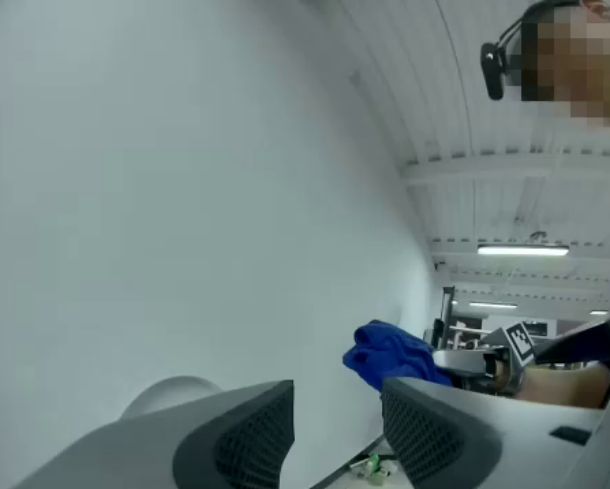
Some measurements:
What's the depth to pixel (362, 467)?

roughly 0.97 m

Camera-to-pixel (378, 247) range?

roughly 1.39 m

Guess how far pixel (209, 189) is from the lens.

roughly 0.58 m

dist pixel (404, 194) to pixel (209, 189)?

roughly 1.90 m

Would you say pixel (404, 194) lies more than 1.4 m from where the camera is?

yes

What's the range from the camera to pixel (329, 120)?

roughly 1.05 m

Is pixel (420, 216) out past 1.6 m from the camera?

yes

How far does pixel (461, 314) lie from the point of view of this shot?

roughly 3.96 m

